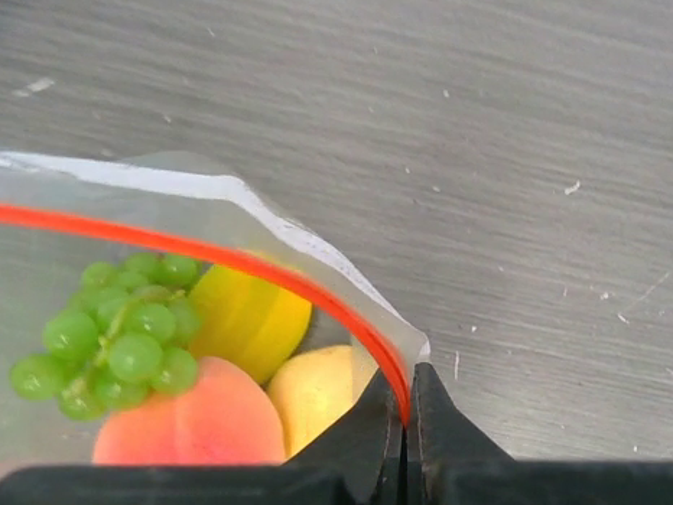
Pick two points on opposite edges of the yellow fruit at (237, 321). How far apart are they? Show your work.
Physical size ~ 5.3 cm
Edges: (193, 303), (297, 346)
Size in the image = sqrt((297 - 193)**2 + (346 - 303)**2) = 113 px
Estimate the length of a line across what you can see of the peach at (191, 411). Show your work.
Physical size ~ 6.0 cm
Edges: (120, 411), (276, 411)
Size in the image = 276 - 120 = 156 px
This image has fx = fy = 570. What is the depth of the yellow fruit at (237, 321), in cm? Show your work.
Depth = focal length * physical size / size in the image = 570 * 5.3 / 113 = 26.7 cm
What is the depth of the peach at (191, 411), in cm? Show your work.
Depth = focal length * physical size / size in the image = 570 * 6.0 / 156 = 21.9 cm
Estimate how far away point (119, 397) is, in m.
0.213
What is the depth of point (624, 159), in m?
0.371
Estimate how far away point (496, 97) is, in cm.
36.9
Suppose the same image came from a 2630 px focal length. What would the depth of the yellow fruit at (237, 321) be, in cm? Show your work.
Depth = focal length * physical size / size in the image = 2630 * 5.3 / 113 = 123.4 cm
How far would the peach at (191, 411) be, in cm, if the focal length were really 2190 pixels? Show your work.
Depth = focal length * physical size / size in the image = 2190 * 6.0 / 156 = 84.2 cm
